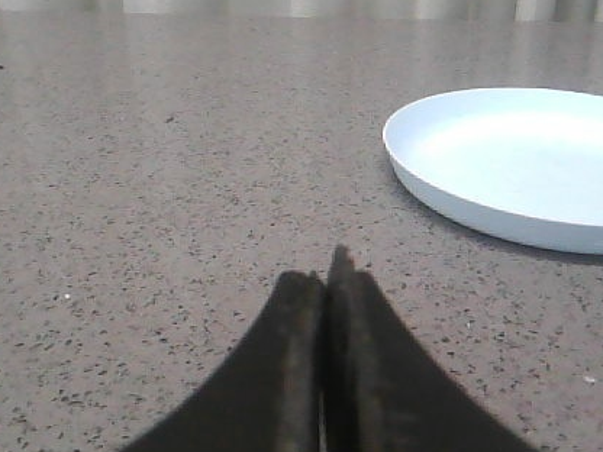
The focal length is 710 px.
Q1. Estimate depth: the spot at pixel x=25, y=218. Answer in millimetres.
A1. 338 millimetres

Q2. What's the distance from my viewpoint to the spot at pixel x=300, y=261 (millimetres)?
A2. 303 millimetres

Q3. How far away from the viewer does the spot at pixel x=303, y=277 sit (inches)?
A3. 5 inches

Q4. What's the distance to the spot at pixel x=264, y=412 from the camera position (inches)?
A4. 3 inches

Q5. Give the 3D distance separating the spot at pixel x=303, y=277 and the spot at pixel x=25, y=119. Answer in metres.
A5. 0.38 metres

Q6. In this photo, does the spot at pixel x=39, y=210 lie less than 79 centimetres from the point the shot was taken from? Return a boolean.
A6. True

